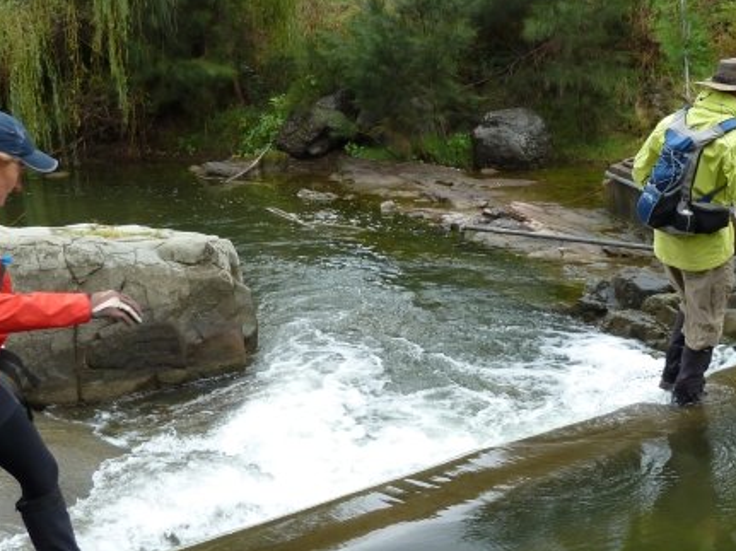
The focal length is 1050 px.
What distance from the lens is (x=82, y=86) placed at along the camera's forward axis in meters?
19.9

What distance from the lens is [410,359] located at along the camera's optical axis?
8.16 metres

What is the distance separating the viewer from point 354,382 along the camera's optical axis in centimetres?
764

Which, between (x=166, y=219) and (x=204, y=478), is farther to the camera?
(x=166, y=219)

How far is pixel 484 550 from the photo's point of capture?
4.07 metres

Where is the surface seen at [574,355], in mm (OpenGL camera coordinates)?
(1613, -626, -8135)

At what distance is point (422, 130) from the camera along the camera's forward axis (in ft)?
61.7

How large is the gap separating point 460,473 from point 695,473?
108cm

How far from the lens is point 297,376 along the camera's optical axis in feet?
25.5

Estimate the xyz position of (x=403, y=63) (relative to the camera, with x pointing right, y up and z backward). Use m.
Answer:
(0.63, 3.66, -18.41)

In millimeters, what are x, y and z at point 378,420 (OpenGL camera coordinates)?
(68, -945, -6834)

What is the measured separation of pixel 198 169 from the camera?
19.1 meters

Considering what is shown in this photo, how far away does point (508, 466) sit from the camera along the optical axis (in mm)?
4933

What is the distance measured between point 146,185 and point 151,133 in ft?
13.9

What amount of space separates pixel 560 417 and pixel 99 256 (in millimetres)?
3482

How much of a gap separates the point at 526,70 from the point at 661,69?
2.79 meters

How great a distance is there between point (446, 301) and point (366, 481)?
4.33m

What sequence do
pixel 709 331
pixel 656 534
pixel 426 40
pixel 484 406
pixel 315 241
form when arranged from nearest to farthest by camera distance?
pixel 656 534 < pixel 709 331 < pixel 484 406 < pixel 315 241 < pixel 426 40

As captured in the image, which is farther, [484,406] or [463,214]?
[463,214]

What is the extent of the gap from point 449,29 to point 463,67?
1.63 m

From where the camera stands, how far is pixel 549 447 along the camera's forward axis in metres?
5.17

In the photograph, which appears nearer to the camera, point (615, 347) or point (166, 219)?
point (615, 347)

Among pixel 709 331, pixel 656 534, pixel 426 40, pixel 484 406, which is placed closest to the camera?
pixel 656 534
